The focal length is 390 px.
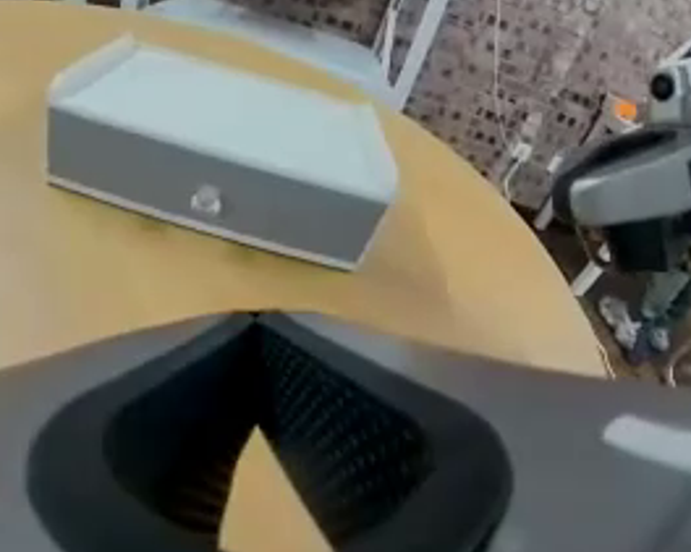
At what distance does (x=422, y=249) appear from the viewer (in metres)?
0.389

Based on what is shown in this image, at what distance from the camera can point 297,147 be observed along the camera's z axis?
10.80 inches

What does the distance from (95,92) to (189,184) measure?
95 mm

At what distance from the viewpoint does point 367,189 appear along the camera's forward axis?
27.4 centimetres

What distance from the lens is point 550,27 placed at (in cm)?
155.8

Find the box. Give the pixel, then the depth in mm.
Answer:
(218, 150), 237 mm

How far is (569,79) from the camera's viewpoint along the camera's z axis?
5.638 ft

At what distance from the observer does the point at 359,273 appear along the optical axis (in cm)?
32.9

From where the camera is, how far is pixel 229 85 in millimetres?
298

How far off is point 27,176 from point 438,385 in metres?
0.303

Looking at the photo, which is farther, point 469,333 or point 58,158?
point 469,333

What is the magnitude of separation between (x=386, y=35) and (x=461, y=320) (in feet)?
5.116

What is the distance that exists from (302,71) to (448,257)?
0.451 meters

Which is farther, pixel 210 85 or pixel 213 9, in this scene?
pixel 213 9

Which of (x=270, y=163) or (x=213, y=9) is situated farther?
(x=213, y=9)

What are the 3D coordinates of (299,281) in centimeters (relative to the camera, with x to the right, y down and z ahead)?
(-3.3, 0.4, 29.6)

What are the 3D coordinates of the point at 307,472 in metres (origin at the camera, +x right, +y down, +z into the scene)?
(-0.008, 0.053, 0.111)

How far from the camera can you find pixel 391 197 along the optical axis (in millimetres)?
282
